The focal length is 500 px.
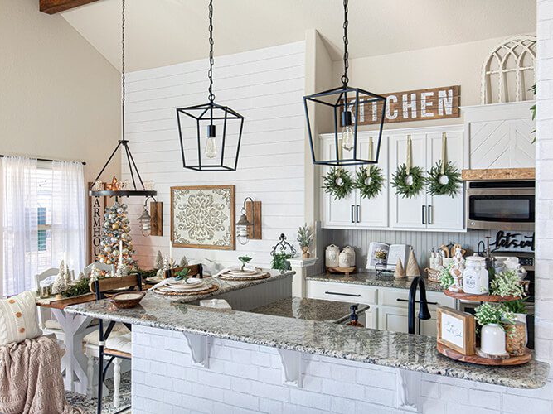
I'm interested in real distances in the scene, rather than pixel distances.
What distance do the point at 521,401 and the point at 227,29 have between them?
15.5 ft

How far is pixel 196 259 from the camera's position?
20.4 feet

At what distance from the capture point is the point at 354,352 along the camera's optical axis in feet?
6.00

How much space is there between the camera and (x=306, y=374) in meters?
2.25

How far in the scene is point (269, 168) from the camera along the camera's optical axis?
5628mm

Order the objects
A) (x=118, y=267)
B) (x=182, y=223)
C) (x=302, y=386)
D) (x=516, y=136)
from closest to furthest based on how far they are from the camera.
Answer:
(x=302, y=386) → (x=516, y=136) → (x=118, y=267) → (x=182, y=223)

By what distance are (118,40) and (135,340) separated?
458cm

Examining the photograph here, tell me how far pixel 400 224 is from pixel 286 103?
1.82 m

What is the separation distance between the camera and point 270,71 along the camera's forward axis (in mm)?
5613

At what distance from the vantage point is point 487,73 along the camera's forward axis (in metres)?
4.66

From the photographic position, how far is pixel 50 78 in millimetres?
5864

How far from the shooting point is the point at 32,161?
18.3 feet

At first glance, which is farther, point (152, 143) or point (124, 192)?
point (152, 143)

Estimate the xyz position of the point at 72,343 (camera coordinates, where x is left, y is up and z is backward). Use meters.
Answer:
(1.76, -1.18, -4.30)

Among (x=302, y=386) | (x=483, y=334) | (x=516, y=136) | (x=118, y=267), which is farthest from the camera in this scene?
(x=118, y=267)

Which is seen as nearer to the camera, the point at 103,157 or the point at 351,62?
the point at 351,62

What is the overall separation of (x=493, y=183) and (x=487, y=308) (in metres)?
2.88

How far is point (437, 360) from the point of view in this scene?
1.76m

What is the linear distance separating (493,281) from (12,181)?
514 centimetres

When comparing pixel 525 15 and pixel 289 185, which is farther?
pixel 289 185

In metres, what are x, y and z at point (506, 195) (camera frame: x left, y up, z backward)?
(-1.94, 0.09, -4.25)

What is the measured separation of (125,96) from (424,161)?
13.5 feet

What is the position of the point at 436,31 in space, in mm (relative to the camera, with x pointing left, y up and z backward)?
(-1522, 1669, -4787)
